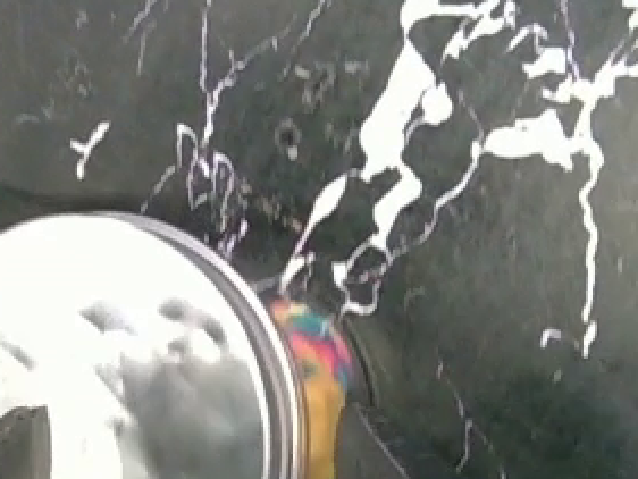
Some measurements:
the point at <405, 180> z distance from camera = 0.23 metres
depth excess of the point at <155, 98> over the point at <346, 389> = 0.04 metres
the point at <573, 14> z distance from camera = 0.22 metres
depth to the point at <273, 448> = 0.16 metres
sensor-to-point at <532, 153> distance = 0.22 metres
